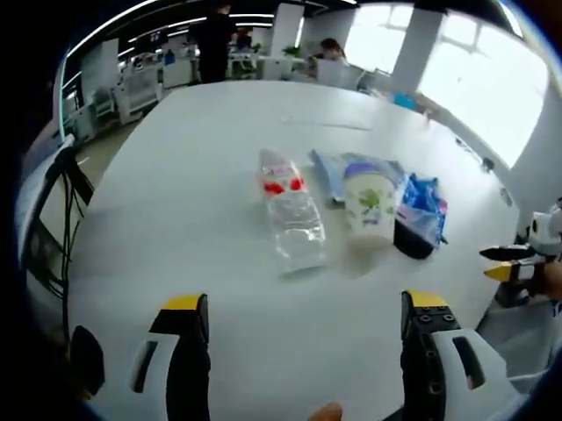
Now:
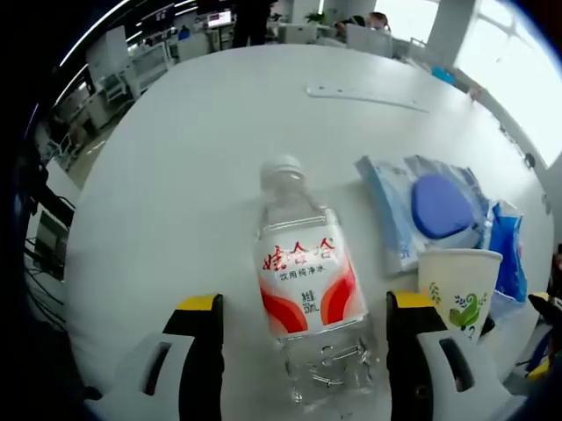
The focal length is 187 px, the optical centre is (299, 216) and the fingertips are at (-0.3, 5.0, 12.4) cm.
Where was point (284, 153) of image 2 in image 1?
[259, 154]
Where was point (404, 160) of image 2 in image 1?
[340, 155]
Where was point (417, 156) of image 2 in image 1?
[350, 153]
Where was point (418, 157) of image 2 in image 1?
[350, 153]
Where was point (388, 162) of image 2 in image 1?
[329, 154]
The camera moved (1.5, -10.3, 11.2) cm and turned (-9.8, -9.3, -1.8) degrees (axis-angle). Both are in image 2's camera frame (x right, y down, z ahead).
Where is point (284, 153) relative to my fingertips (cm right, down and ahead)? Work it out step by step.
Match in image 1: (259, 154)
Lens distortion: too large to triangulate
Estimated depth: about 19.1 cm
Right of the camera: about -1.6 cm
Down from the camera: about -6.7 cm
From the fingertips = (right, down, depth) - fingertips = (-1.6, -6.7, 19.1) - (-0.3, 5.0, 12.4) = (-1.3, -11.7, 6.7) cm
Between the fingers? no
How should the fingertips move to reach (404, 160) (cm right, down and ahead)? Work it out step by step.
Match in image 1: (340, 155)
Lens distortion: large, but it has little effect on this depth
Without the rotation = (340, 155) rotated by (9.8, 9.3, 1.8) degrees = (381, 115)
Shift in y = 115 - 160 = -45 px
Pixels from centre = 115 - 216 = -101 px
Depth = (focal length * move down - pixels from centre * move ahead) / shift = (187 * (-10.3) - (-101) * 11.2) / (-45) = (-1926.1 - (-1131.2)) / (-45) = -794.9 / (-45) = 17.7 cm
Right of the camera: about 11.6 cm
Down from the camera: about -6.2 cm
From the fingertips = (right, down, depth) - fingertips = (11.6, -6.2, 17.7) - (-0.3, 5.0, 12.4) = (11.9, -11.2, 5.3) cm
Between the fingers? no
